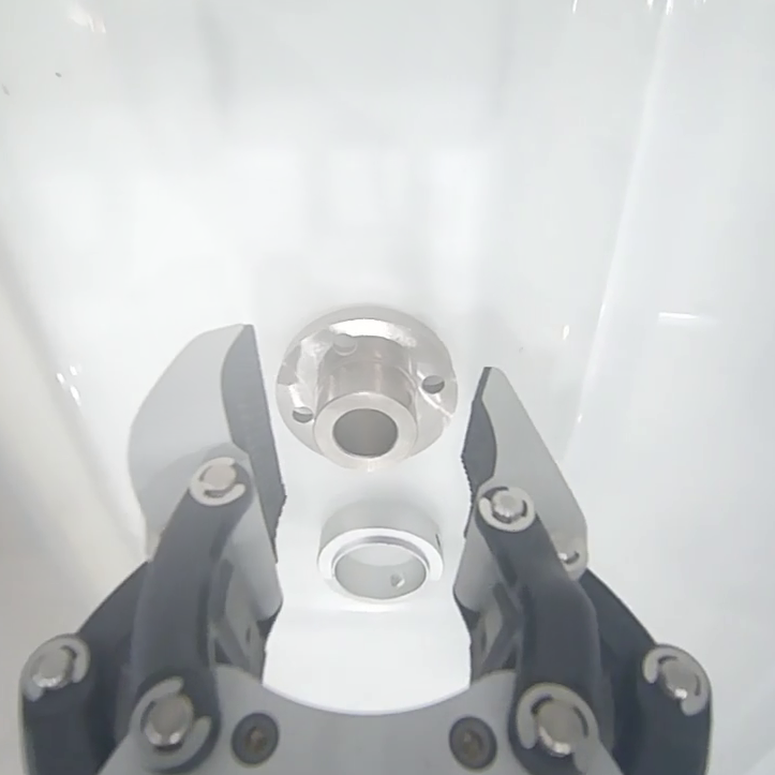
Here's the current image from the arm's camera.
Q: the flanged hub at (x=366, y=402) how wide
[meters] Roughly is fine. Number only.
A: 0.05
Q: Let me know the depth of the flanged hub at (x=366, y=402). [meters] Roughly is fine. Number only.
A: 0.14
